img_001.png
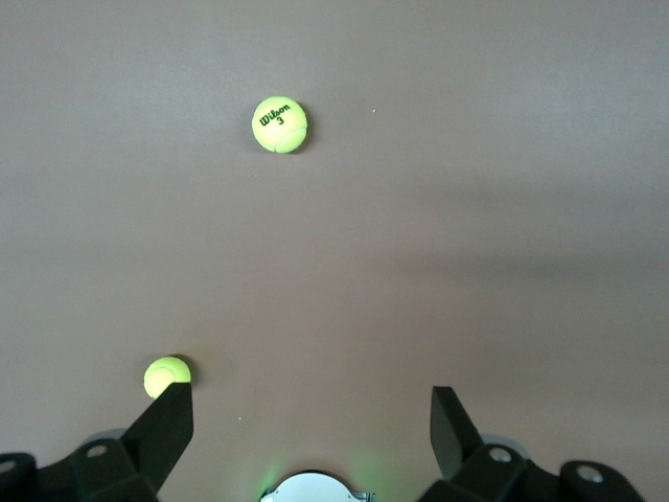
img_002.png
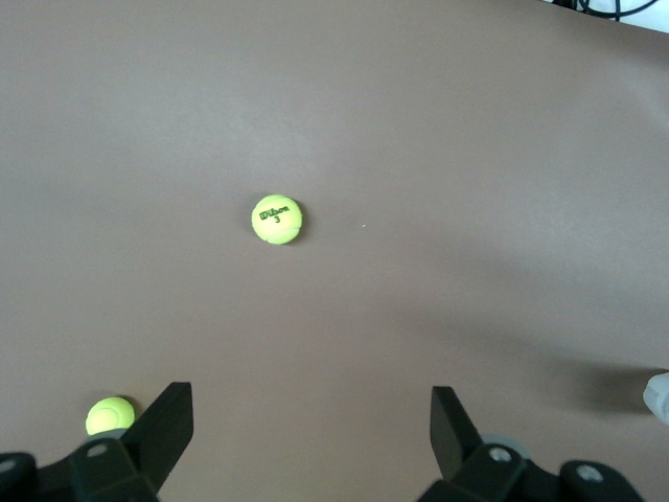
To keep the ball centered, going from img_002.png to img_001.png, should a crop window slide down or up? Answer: up
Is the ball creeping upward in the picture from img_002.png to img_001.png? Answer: yes
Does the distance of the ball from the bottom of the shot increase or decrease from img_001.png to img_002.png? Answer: decrease
